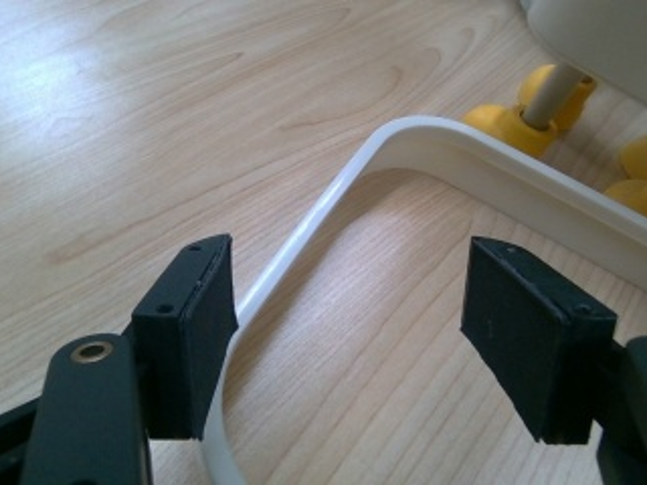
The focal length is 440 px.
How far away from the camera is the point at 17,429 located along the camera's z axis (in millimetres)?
62

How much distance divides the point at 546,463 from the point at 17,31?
301 millimetres

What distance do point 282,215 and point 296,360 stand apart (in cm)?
6.3

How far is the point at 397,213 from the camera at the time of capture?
7.89 inches

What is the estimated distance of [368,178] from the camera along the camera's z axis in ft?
0.69

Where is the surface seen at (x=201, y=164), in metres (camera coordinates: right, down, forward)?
(-0.054, -0.034, 0.192)

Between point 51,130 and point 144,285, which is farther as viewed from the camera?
point 51,130

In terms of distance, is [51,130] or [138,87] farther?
[138,87]

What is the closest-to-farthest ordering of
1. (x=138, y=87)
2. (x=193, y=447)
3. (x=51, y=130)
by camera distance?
(x=193, y=447) → (x=51, y=130) → (x=138, y=87)

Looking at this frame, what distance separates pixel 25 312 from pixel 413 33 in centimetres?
27.5

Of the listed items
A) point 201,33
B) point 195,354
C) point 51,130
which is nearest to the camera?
point 195,354

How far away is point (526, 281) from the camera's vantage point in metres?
0.08

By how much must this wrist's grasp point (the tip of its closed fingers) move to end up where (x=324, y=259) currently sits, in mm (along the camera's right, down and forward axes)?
(-6, -1, 64)

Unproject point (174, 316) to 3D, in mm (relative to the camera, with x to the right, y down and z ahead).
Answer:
(-24, 12, 70)

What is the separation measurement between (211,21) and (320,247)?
16.4cm

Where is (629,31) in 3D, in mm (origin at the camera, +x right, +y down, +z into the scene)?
(101, -69, 146)

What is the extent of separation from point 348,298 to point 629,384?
4.46 inches

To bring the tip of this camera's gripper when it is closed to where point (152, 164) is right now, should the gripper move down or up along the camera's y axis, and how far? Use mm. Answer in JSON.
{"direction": "up", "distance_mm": 41}

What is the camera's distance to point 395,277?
0.18 m

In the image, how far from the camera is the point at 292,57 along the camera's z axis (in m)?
0.25

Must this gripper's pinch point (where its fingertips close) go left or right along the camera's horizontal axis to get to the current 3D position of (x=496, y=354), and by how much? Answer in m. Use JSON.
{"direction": "right", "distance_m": 0.029}

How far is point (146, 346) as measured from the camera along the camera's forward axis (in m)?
0.07

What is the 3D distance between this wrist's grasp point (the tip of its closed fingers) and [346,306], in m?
0.06

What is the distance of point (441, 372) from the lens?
161 mm

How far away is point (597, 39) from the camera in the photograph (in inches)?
6.02

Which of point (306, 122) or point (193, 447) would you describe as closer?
point (193, 447)
